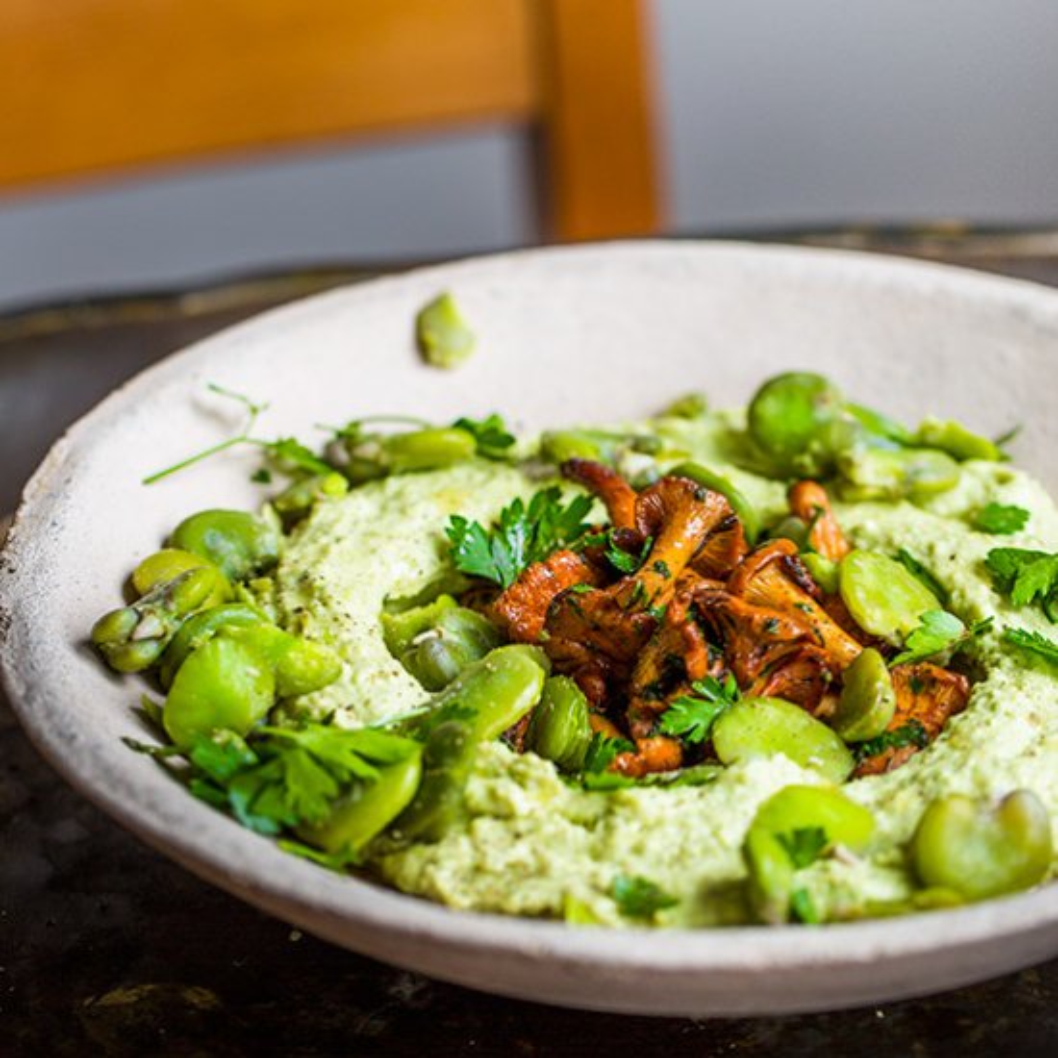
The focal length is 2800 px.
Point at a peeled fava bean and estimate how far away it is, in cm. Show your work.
Position in the image: (780, 737)
Endpoints: (716, 722), (855, 762)
Apparent size = √((855 − 716)² + (762 − 722)²) = 145 px
Actual size ≈ 2.2 cm
Distance from the camera = focal length × actual size ÷ apparent size = 2800 × 2.2 ÷ 145 = 42.5 cm
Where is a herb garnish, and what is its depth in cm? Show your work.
Position in the image: (245, 435)
Endpoints: (147, 476), (335, 468)
Apparent size = √((335 − 147)² + (476 − 468)²) = 188 px
Actual size ≈ 3.4 cm
Distance from the camera = focal length × actual size ÷ apparent size = 2800 × 3.4 ÷ 188 = 50.6 cm
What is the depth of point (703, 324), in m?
0.56
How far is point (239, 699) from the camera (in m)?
0.43
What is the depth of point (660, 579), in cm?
44.4
